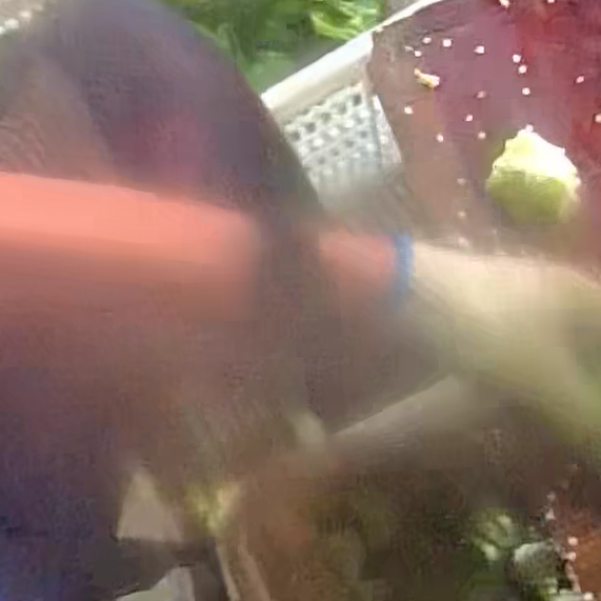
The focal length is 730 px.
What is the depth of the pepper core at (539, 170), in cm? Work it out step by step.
Edges: (496, 157), (576, 209)
Real size ≈ 5.6 cm
Apparent size = √((576 − 496)² + (209 − 157)²) = 95 px
Depth = focal length × real size ÷ apparent size = 730 × 5.6 ÷ 95 = 43.0 cm
